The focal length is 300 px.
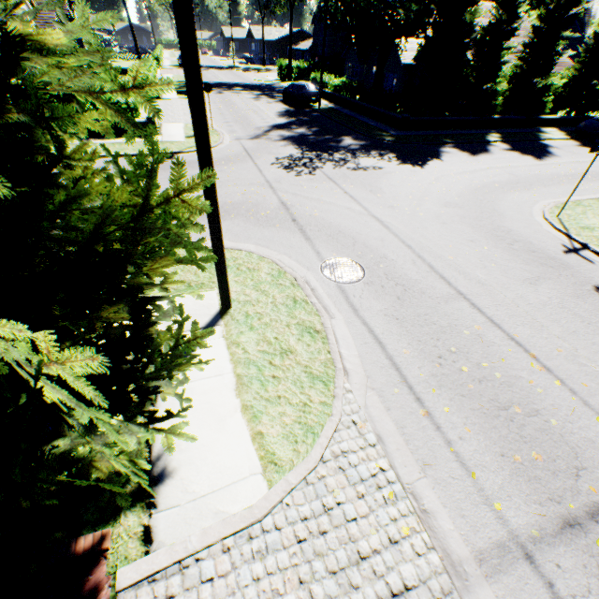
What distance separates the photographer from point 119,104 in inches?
642

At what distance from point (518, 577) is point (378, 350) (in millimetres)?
3267

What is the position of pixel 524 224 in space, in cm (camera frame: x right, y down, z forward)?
(769, -257, 1023)

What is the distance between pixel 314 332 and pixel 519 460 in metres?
3.62

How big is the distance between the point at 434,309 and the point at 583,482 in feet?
11.6

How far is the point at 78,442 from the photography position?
7.68 feet

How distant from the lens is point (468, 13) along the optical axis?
18.7m

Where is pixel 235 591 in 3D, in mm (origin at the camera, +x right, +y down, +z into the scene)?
(-656, 2991, 3062)

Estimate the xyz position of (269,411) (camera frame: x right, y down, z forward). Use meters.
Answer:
(-0.46, 1.69, 4.52)

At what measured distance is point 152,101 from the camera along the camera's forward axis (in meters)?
2.64

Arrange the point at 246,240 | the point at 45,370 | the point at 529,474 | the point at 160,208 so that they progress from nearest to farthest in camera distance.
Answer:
the point at 45,370 < the point at 160,208 < the point at 529,474 < the point at 246,240

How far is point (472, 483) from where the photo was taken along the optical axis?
3969mm

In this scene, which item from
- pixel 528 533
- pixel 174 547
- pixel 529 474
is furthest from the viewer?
pixel 529 474

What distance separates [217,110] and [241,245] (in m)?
20.5

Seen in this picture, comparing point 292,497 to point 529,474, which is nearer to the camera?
point 292,497

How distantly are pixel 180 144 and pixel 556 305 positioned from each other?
16714 mm

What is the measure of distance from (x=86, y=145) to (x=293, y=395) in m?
3.99

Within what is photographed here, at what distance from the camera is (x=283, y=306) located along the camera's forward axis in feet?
20.7

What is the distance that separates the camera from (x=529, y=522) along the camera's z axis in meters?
3.66

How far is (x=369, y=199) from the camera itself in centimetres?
1120

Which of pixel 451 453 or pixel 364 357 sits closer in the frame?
pixel 451 453

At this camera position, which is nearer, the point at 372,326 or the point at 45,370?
the point at 45,370

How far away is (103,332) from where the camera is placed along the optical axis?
2.65 meters
